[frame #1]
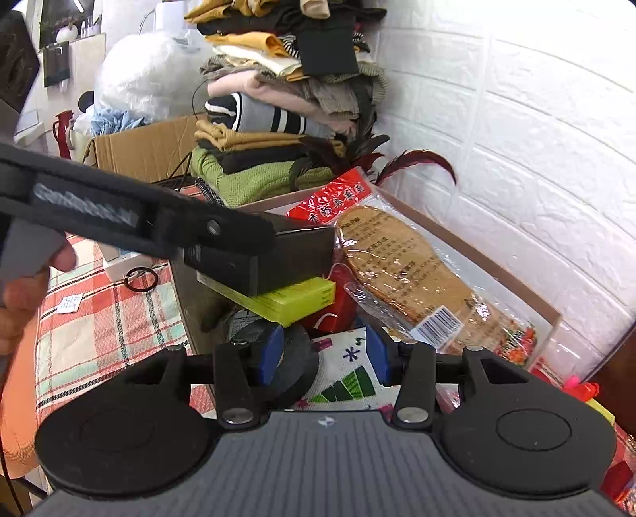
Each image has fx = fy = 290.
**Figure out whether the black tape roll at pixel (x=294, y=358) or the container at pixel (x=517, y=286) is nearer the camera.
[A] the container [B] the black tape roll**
B

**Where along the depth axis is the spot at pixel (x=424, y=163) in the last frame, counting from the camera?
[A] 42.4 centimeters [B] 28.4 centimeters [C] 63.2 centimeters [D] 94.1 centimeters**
A

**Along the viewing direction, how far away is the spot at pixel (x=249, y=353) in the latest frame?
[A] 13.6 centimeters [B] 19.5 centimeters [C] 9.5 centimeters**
C

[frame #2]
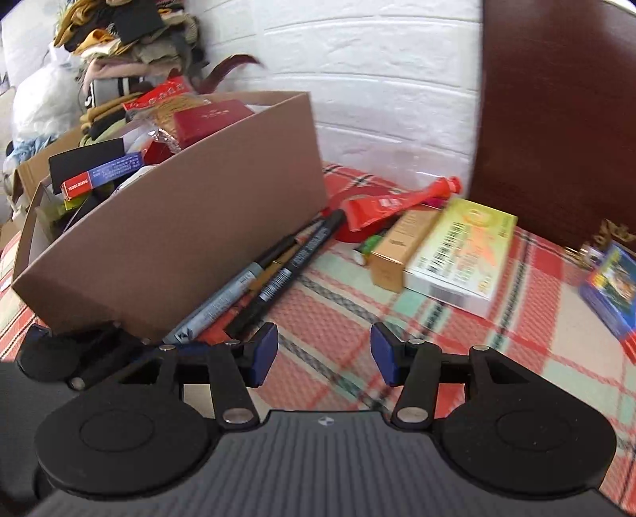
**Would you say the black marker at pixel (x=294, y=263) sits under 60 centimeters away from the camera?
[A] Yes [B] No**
A

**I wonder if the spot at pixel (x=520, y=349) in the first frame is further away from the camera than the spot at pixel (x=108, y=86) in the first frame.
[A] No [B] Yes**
A

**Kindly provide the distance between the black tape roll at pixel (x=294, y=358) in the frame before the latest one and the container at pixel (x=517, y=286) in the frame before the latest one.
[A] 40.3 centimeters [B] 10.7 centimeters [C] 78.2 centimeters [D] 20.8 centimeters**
D

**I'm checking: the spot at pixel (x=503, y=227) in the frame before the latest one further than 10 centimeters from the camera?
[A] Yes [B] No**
A

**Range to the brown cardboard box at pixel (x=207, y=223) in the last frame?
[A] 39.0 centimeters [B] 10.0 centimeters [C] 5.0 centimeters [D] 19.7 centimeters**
D

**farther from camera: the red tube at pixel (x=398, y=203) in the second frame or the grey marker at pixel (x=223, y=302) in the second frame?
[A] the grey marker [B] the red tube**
B

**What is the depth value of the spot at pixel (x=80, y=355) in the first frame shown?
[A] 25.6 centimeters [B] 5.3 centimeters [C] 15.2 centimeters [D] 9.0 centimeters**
A

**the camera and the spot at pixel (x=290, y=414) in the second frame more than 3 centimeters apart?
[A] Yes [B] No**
A

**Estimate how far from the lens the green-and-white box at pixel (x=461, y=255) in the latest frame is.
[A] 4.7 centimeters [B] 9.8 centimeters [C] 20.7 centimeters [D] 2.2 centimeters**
C

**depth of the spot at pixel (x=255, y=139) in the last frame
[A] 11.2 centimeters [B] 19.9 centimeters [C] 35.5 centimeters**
B

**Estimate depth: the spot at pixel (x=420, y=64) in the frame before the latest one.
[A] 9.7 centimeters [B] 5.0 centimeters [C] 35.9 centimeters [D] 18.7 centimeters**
C

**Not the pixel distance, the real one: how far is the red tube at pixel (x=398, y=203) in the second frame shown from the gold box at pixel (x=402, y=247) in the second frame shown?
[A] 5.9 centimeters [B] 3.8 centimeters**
A

